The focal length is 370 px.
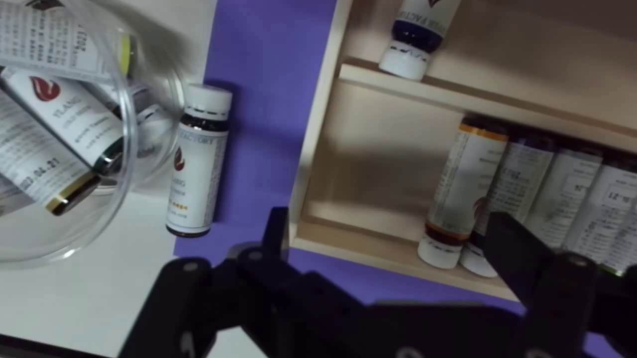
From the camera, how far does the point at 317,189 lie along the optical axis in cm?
20.4

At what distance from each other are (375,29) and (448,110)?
0.055 metres

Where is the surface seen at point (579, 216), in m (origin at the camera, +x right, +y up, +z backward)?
(0.132, -0.018, -0.187)

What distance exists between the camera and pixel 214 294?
4.32 inches

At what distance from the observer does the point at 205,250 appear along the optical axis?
0.720 ft

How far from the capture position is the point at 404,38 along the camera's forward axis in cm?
16.3

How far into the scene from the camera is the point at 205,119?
17.6cm

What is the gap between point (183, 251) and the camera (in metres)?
0.220

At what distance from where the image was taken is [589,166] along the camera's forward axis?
17.6 cm

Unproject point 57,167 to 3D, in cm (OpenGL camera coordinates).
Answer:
(-10.9, 0.5, -15.1)

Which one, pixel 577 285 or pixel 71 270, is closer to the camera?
pixel 577 285

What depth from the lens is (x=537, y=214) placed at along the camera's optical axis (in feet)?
0.607

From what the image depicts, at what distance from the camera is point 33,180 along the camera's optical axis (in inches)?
5.82

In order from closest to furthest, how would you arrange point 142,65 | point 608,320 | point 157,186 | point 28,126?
point 608,320 < point 28,126 < point 142,65 < point 157,186

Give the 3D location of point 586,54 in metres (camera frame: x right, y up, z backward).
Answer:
(0.133, 0.063, -0.183)

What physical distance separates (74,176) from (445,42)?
0.595 feet

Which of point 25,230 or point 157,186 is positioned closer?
point 25,230

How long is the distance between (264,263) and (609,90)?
0.196 m

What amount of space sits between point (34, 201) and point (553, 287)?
0.632 ft

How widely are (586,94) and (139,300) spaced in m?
0.284

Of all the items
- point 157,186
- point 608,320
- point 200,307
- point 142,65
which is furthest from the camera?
point 157,186

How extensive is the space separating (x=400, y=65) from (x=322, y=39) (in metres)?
0.044
